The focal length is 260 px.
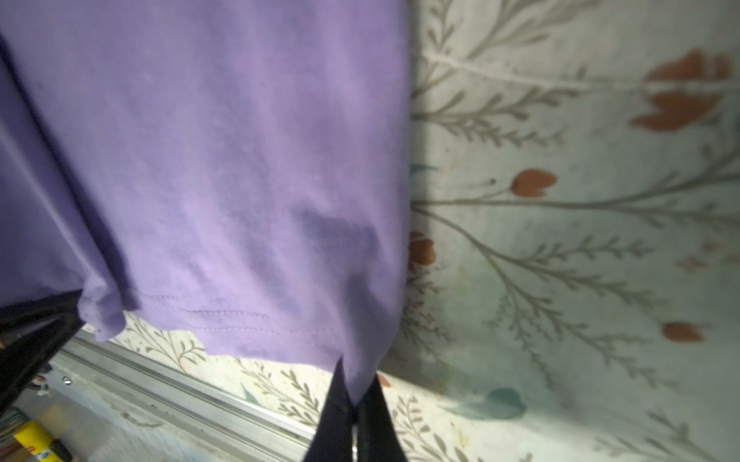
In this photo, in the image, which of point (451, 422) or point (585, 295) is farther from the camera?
point (451, 422)

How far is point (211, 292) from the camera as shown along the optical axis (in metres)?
0.103

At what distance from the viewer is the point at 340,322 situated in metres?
0.085

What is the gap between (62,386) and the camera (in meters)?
0.295

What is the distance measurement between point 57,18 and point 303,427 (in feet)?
0.589

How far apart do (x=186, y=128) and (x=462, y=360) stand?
10.7cm

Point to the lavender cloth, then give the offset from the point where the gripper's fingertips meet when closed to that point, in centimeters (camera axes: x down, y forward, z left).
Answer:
(220,180), offset (-6.3, -1.8, 3.9)

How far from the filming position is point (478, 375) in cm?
8.4

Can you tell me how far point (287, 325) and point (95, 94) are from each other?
94 millimetres

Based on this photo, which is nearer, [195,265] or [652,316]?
[652,316]

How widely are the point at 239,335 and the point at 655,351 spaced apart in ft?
0.436

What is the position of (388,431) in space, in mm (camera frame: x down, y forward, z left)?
(46, 62, -8)

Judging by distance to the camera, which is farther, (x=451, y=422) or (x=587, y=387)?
(x=451, y=422)

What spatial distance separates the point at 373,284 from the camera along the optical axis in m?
0.080

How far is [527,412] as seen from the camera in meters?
0.083

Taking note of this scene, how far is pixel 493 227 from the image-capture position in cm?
6.5

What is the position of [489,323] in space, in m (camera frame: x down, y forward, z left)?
(0.027, 0.076, -0.039)

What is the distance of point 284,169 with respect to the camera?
7.0 cm
